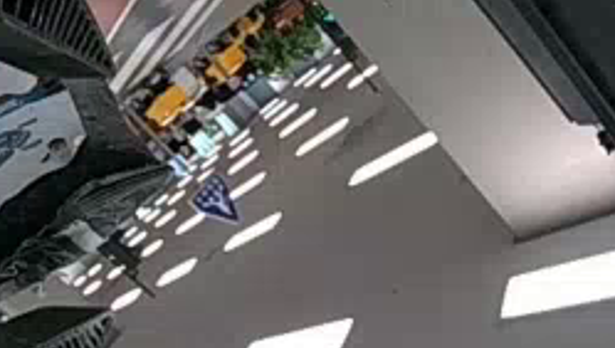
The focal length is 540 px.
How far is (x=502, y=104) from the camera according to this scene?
253.0 cm

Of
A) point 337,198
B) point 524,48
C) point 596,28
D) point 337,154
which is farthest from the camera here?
point 337,154

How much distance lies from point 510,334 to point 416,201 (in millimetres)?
1963

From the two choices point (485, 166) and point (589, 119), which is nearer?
point (589, 119)

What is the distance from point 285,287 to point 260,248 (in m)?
1.342

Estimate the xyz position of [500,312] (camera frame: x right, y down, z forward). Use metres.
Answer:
(0.930, 0.672, 2.583)

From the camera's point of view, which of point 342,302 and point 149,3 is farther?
point 149,3

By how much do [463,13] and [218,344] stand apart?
349.6 cm

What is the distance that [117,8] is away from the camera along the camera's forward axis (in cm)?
410.9

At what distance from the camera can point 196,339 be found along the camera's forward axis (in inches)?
201.92

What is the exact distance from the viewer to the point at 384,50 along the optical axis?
2.631 meters

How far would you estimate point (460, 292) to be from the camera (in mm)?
2932

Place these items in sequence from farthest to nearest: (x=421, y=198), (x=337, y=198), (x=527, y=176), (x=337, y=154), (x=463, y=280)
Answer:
(x=337, y=154)
(x=337, y=198)
(x=421, y=198)
(x=463, y=280)
(x=527, y=176)

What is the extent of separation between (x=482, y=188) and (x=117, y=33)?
334.7 centimetres

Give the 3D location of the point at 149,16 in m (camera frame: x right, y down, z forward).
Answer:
(-1.453, -1.449, 4.909)

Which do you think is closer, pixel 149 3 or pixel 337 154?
pixel 149 3

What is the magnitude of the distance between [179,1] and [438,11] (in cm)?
359.1

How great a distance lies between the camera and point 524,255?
110.87 inches

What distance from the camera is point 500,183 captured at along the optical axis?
2.796 metres

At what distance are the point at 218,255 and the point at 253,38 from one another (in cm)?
644.2

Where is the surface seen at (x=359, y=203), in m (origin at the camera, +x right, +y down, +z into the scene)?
(0.490, 0.287, 5.124)

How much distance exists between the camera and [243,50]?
11.515 metres

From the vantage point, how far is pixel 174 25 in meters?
6.240
